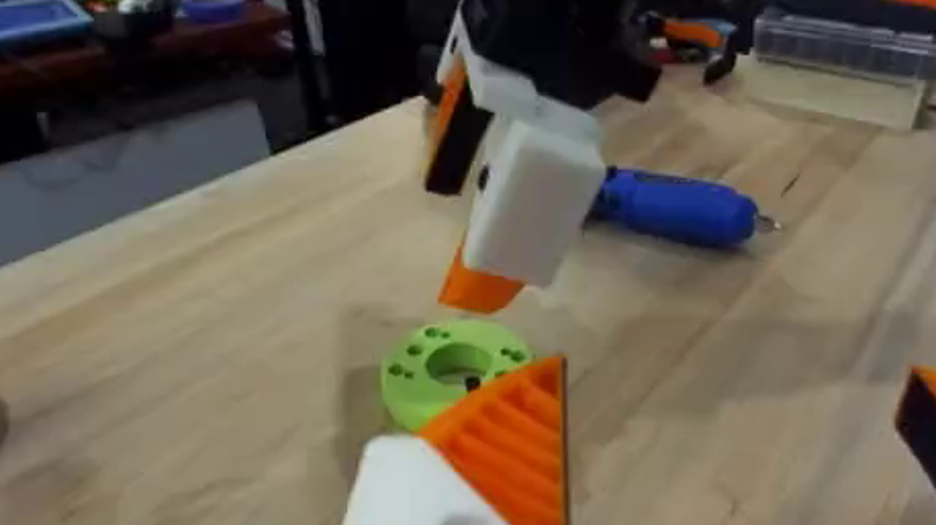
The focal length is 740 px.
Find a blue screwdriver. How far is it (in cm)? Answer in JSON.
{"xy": [683, 209], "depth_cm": 55.3}
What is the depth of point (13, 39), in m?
1.201
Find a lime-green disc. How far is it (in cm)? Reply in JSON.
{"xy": [456, 350], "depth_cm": 44.2}
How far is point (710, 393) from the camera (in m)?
0.440
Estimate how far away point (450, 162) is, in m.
0.365
